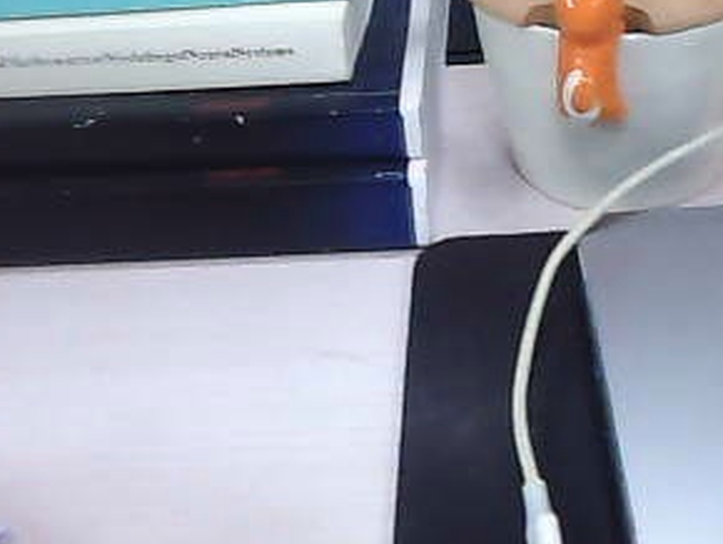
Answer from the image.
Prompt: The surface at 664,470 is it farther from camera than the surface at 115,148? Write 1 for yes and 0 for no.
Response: 0

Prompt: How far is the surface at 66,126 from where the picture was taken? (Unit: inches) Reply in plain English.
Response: Seen from the camera, the surface at 66,126 lies at a depth of 14.9 inches.

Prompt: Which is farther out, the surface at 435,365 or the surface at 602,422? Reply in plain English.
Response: In this photo, of the surface at 435,365 and the surface at 602,422, the more distant one is the surface at 435,365.

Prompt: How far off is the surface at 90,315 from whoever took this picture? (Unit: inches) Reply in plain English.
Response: The camera sees the surface at 90,315 at a depth of 14.7 inches.

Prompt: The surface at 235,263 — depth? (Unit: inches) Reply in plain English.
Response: The camera is separated from the surface at 235,263 by 15.2 inches.

